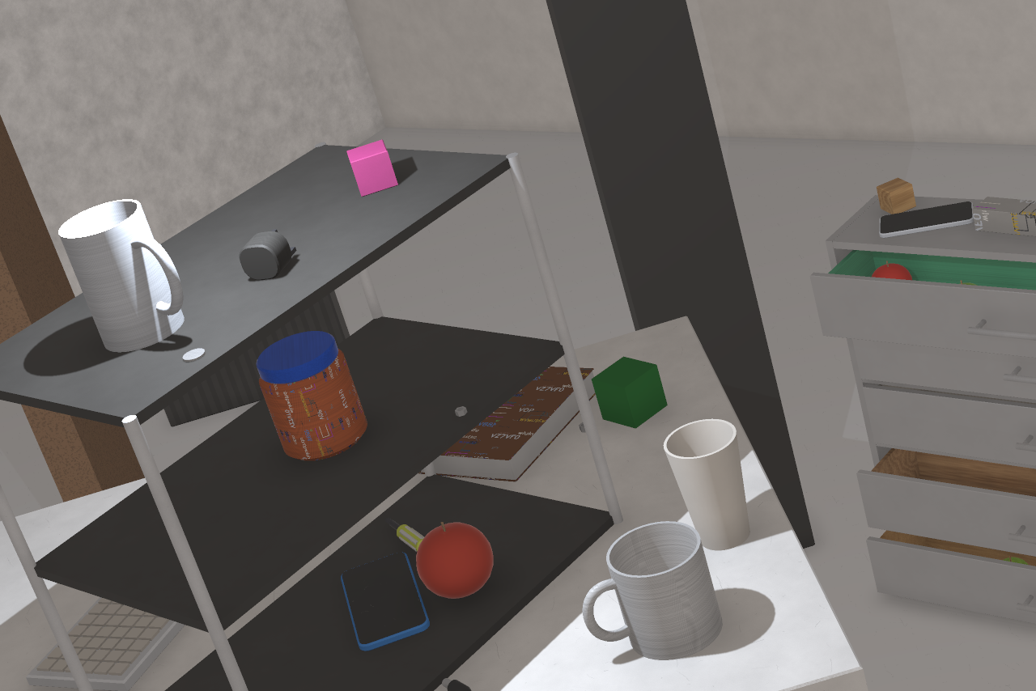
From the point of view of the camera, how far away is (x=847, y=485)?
12.106 feet

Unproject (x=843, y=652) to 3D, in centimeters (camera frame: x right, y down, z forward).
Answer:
(28.6, 27.0, 169.2)

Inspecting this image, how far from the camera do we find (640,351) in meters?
2.307

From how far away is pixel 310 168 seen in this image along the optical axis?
1.926 metres

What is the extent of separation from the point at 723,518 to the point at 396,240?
431mm

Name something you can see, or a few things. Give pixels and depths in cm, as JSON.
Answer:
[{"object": "plug", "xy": [455, 685], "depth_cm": 178.0}, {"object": "phone", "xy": [384, 601], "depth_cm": 193.2}]

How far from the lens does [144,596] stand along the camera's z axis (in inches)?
65.85

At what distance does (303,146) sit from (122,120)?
27.88 inches

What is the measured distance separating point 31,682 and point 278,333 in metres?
2.684

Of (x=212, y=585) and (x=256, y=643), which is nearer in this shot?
(x=212, y=585)

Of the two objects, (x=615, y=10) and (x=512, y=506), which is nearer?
(x=512, y=506)

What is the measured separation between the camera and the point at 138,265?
63.33 inches

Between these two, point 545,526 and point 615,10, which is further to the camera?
point 615,10

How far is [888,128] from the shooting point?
5090 mm

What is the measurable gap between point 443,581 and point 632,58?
143.6 centimetres

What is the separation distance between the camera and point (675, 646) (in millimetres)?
1743

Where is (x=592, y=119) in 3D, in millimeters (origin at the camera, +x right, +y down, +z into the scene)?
(121, -369, 3145)

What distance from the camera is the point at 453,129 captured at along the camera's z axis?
613.0cm
